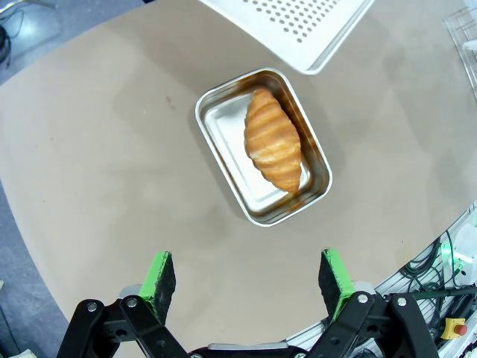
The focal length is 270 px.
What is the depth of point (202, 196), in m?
0.373
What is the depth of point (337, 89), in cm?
39.2
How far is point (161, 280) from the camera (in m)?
0.113
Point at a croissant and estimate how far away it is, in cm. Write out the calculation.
Location: (272, 139)
Opposite edges: (249, 107), (299, 183)
Size in the image = √((299 − 249)² + (183 − 107)²) = 91 px
True size ≈ 12.3 cm
Depth = focal length × true size / size in the image = 270 × 12.3 / 91 = 36.5 cm
